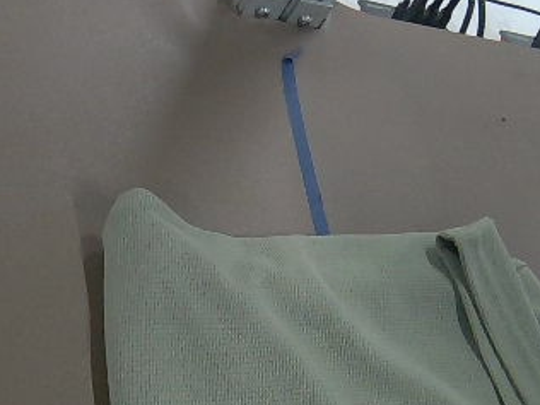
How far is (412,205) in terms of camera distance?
1.736ft

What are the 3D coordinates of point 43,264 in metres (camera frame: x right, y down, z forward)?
(-0.112, 0.030, 0.384)

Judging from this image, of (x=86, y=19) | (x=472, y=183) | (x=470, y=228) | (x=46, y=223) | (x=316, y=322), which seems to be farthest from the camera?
(x=472, y=183)

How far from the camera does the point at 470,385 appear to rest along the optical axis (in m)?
0.47

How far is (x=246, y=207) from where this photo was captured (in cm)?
46.3

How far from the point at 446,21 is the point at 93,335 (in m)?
0.49

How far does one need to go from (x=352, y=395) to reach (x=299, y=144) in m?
0.16

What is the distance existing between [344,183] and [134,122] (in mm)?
139

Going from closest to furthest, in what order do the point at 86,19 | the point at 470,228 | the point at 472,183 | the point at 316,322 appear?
the point at 316,322, the point at 86,19, the point at 470,228, the point at 472,183

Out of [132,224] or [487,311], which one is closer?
[132,224]

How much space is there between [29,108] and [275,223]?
0.15 meters

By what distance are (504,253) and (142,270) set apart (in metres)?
0.25

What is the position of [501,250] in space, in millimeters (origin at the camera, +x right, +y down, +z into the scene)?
(148, 32, 528)

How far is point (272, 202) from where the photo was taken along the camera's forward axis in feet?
1.56

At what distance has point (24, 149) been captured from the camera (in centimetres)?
41.1

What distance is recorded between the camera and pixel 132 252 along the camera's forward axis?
0.40 m

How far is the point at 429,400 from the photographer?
1.479 ft

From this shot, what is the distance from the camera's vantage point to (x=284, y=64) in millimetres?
537

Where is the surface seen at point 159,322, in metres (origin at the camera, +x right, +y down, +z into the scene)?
(-0.055, 0.060, 0.393)

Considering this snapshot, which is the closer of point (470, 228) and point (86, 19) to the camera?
point (86, 19)

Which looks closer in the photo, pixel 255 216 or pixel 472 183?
pixel 255 216

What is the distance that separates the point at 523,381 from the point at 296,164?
0.19 metres

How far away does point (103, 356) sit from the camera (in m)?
0.37
